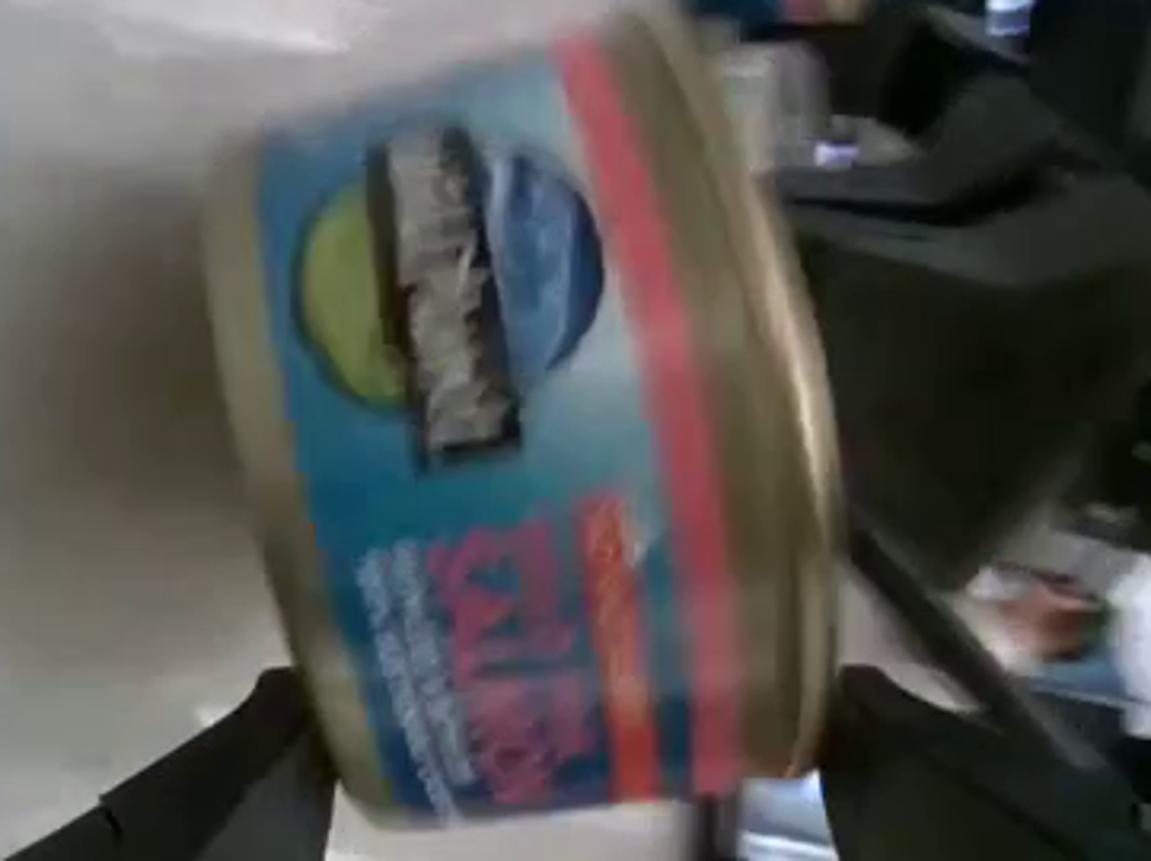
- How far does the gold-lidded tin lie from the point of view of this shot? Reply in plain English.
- Roughly 8.0 centimetres from the viewpoint.
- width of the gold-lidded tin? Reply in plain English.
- The gold-lidded tin: about 4.6 centimetres.
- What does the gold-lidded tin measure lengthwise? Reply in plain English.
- 6.5 centimetres end to end.
